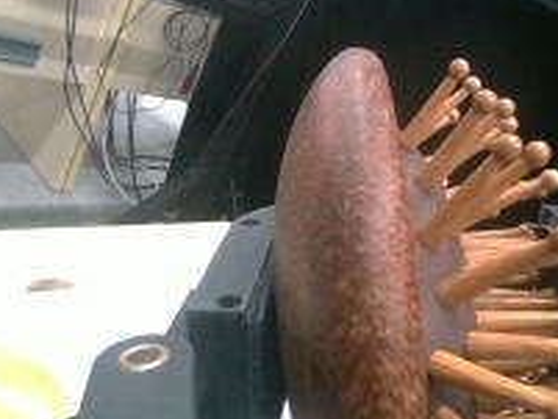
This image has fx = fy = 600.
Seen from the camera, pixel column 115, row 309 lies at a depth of 45 cm.
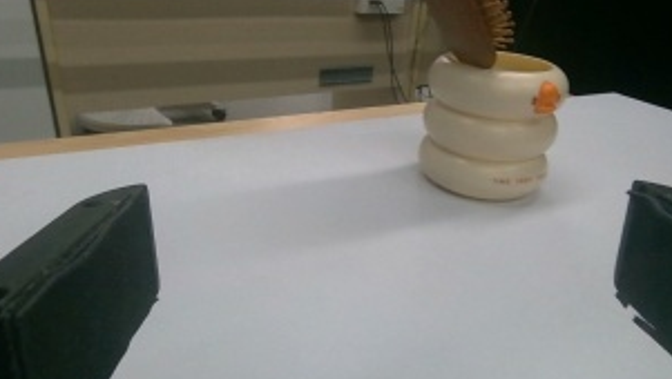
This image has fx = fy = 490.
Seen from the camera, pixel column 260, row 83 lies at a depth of 157 cm.
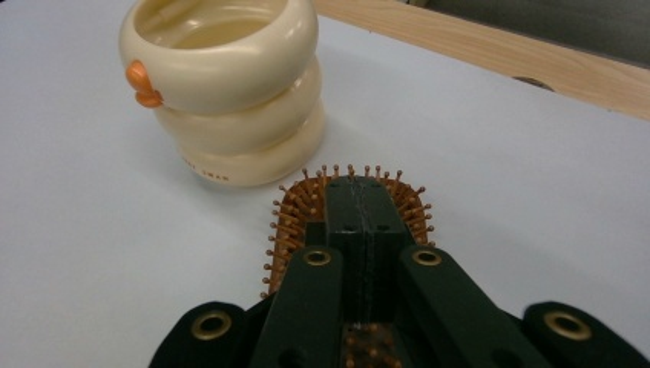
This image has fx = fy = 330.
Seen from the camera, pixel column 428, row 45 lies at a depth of 33 cm.
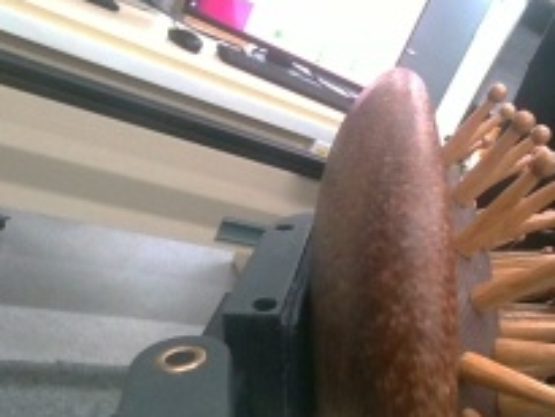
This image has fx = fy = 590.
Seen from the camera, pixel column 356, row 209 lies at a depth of 8 cm.
